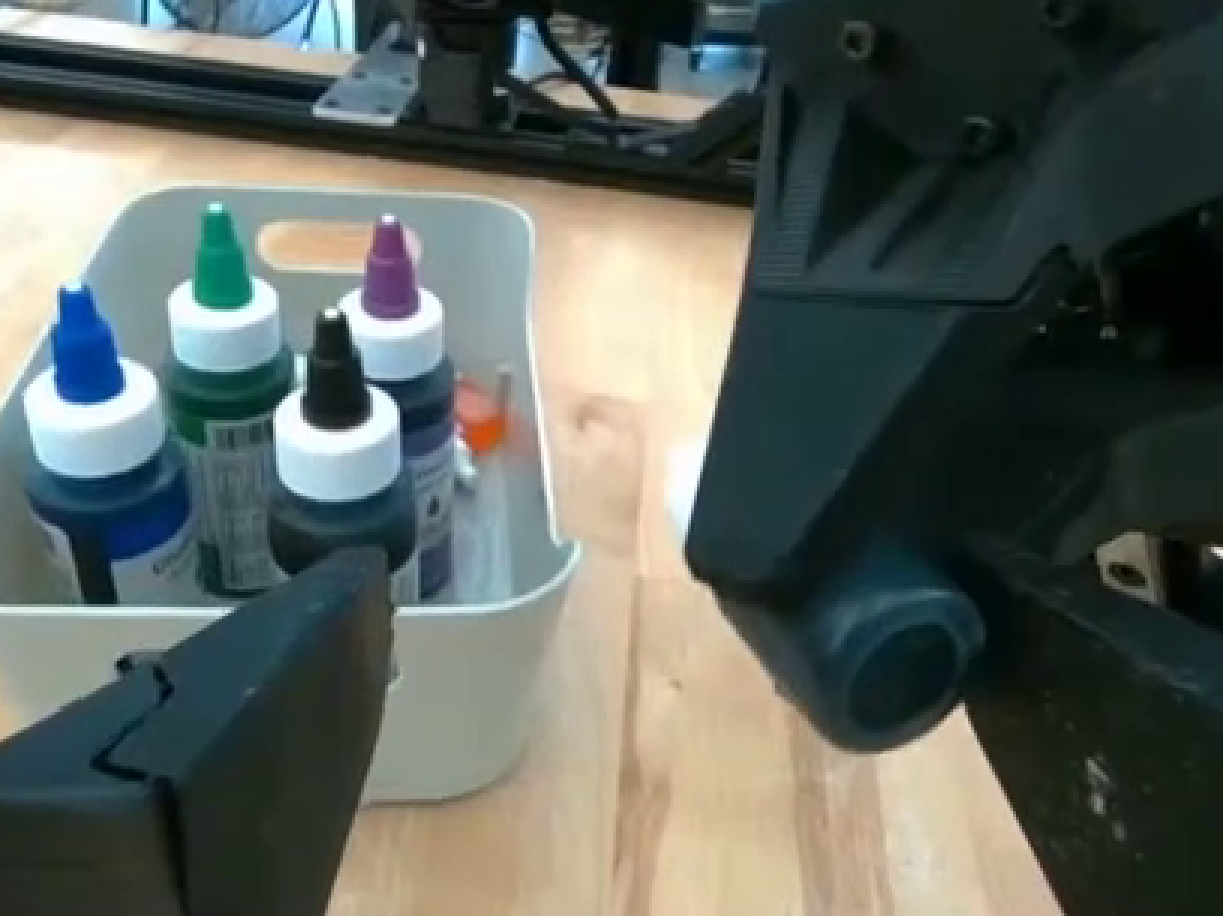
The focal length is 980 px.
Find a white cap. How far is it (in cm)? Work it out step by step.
Location: (91, 439)
Edge pixels: (31, 432), (161, 406)
Size in pixels = sqrt((161 - 31)^2 + (432 - 406)^2) = 133 px
Real size: about 2.7 cm
Distance = focal length * real size / size in pixels = 980 * 2.7 / 133 = 19.9 cm
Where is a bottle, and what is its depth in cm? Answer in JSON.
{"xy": [232, 364], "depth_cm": 24.9}
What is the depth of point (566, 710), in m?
0.276
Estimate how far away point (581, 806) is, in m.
0.252
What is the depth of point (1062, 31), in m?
0.101
